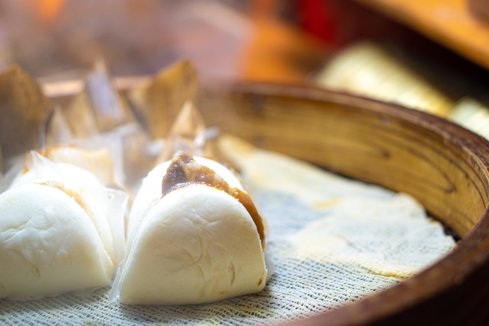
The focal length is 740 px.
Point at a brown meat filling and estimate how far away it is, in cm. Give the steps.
Position in the image: (209, 178)
Endpoints: (170, 164), (262, 221)
Apparent span = sqrt((262 - 170)^2 + (221 - 164)^2) = 108 px
True span ≈ 5.7 cm
Depth = focal length * true span / apparent span = 740 * 5.7 / 108 = 39.1 cm
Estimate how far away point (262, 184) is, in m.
0.54
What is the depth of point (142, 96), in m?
0.53
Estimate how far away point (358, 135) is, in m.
0.54
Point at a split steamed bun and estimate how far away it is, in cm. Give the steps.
Position in the image: (191, 238)
Endpoints: (168, 304), (216, 163)
Apparent span = sqrt((216 - 168)^2 + (304 - 163)^2) = 149 px
True span ≈ 7.5 cm
Depth = focal length * true span / apparent span = 740 * 7.5 / 149 = 37.2 cm
